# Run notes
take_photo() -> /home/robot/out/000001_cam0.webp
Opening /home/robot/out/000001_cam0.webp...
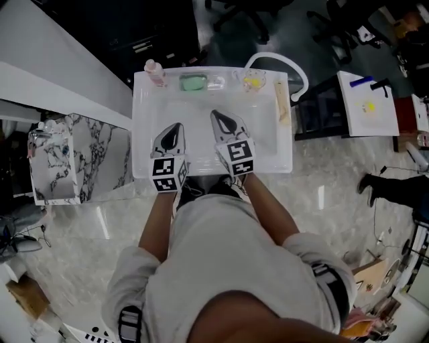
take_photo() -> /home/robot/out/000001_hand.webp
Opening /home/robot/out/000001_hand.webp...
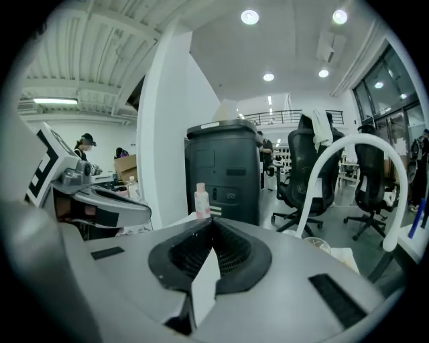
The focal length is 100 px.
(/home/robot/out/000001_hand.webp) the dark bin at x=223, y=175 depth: 0.66 m
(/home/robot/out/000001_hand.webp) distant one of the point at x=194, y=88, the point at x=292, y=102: the point at x=292, y=102
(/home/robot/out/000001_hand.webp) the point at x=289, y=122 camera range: 4.26 m
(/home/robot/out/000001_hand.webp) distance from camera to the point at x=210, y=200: 0.72 m
